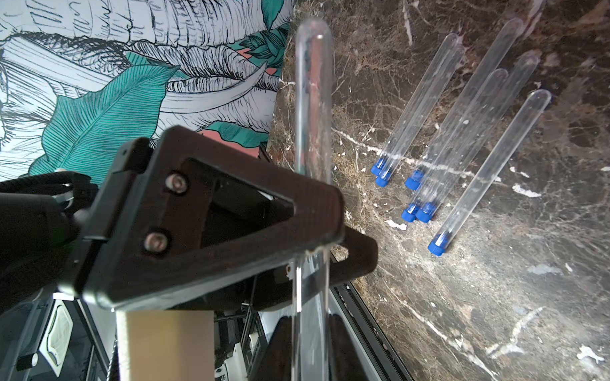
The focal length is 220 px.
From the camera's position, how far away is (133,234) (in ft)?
0.25

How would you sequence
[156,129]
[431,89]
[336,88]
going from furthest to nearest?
[156,129] > [336,88] > [431,89]

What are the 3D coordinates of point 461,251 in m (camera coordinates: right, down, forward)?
(0.165, 0.060, 0.234)

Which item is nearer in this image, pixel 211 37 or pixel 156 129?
pixel 211 37

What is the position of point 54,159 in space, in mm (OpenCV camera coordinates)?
(-567, -66, 512)

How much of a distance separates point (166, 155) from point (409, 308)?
316mm

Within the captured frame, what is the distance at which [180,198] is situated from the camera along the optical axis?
0.09 metres

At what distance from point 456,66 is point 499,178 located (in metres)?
0.11

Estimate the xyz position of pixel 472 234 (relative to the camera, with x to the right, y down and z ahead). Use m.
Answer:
(0.169, 0.041, 0.225)

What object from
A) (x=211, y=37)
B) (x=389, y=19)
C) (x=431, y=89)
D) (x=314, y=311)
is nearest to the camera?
(x=314, y=311)

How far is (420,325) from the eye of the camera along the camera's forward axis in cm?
27.4

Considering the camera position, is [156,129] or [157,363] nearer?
[157,363]

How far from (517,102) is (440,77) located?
7.7 cm

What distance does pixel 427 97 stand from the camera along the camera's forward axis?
0.26m

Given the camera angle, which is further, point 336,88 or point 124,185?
point 336,88

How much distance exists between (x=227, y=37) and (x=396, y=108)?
1.475ft

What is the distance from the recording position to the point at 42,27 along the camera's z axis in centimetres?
40.8

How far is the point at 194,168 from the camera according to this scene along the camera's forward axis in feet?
0.29

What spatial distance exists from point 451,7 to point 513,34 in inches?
2.86

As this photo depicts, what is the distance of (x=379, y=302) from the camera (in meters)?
0.33

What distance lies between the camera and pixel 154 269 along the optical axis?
7.3 cm

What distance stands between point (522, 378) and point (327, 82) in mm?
290

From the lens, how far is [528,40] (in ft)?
0.62
